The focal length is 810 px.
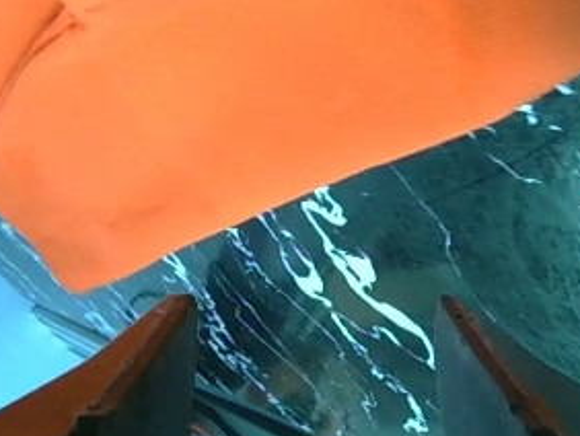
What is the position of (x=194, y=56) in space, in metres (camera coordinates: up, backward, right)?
(0.047, -0.235, -0.028)

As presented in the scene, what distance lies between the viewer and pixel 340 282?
30.9cm

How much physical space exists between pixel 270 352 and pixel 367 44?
294 mm

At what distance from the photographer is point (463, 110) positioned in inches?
6.70

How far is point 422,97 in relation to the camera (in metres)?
0.18

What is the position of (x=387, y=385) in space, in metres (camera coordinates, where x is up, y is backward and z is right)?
(-0.076, -0.367, 0.045)

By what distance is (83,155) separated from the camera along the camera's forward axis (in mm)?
354

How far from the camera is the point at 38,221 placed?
0.50 metres

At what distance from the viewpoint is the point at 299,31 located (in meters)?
0.19

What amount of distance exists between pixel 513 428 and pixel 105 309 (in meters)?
0.61

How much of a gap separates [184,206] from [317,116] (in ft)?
0.41

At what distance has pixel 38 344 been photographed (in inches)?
39.96

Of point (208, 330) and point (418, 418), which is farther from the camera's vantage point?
point (208, 330)

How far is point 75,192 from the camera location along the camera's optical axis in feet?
1.33

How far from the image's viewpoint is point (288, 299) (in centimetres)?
36.3

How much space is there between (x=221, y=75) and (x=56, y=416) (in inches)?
6.18

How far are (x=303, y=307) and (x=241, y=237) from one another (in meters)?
0.04

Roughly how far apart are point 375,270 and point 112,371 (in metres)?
0.18

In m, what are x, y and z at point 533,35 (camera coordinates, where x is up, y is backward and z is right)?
(0.033, -0.142, 0.044)
